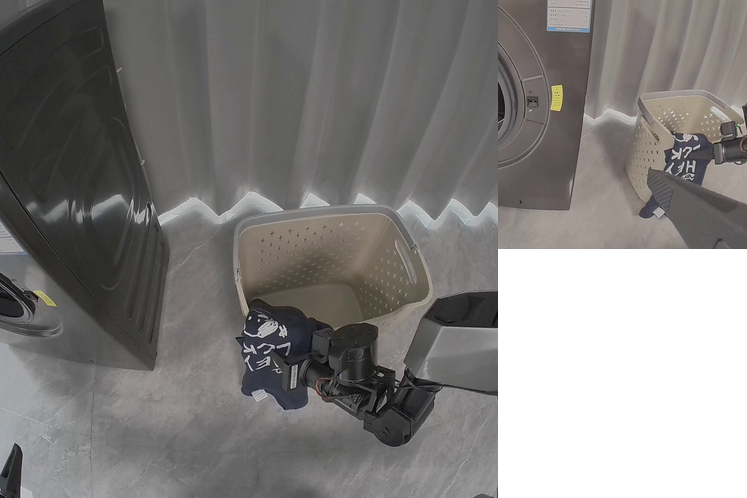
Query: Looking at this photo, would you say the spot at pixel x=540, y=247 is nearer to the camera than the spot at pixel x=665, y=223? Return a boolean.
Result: true
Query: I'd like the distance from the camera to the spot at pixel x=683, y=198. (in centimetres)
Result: 8.5 centimetres
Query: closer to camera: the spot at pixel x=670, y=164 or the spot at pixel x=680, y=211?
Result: the spot at pixel x=680, y=211
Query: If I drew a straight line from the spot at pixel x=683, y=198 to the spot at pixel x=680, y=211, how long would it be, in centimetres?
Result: 0.7 centimetres
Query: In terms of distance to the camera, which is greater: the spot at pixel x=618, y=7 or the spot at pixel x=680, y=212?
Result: the spot at pixel x=618, y=7
